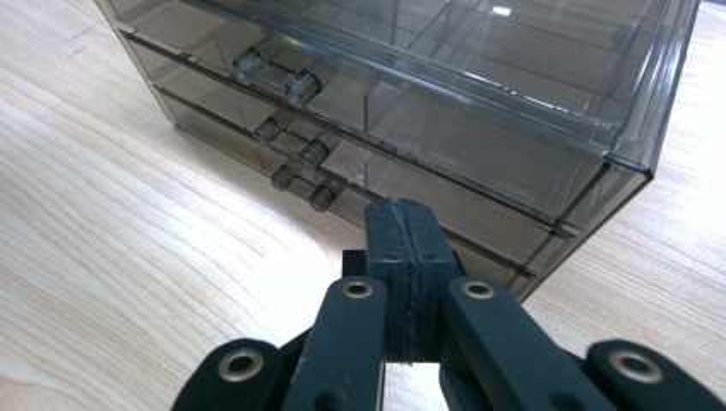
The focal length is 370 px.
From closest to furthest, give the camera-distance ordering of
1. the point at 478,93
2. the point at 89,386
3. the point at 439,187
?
the point at 478,93, the point at 439,187, the point at 89,386

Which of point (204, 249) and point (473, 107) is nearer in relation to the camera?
point (473, 107)

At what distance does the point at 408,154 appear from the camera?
0.435 ft

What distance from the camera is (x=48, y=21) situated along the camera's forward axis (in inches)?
12.60

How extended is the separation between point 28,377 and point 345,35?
0.200 metres

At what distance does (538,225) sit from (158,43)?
185 millimetres

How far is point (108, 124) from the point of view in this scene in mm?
250

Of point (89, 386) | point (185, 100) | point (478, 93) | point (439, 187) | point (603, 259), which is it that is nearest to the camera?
point (478, 93)

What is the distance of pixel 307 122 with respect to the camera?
152 mm

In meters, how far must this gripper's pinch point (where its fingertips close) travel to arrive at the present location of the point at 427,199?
0.038

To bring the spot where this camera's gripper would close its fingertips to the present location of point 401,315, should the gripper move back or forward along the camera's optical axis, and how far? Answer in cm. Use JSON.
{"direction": "back", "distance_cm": 4.5}

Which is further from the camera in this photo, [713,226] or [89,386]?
[713,226]

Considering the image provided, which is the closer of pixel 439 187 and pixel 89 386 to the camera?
pixel 439 187

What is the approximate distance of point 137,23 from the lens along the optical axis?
6.83 inches

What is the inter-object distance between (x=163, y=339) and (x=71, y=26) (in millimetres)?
303

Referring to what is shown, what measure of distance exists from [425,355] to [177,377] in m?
0.139

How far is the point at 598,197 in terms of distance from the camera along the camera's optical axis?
0.099 metres

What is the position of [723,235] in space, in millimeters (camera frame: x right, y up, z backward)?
(184, -16, -189)

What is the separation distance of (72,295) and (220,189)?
0.291 ft

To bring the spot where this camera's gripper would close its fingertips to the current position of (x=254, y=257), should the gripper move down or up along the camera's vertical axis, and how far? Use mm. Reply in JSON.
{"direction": "down", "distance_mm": 21}

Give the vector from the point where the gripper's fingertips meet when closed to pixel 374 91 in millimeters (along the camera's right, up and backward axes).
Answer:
(-5, 43, -6)

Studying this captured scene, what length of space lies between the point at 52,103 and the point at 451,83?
296mm

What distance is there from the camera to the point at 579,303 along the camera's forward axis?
173mm

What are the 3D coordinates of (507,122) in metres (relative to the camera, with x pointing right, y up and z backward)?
(0.039, 0.022, -0.099)

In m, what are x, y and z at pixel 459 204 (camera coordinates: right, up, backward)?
(0.036, 0.000, -0.137)

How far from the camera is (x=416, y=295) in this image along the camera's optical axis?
6.6cm

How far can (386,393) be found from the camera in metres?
0.156
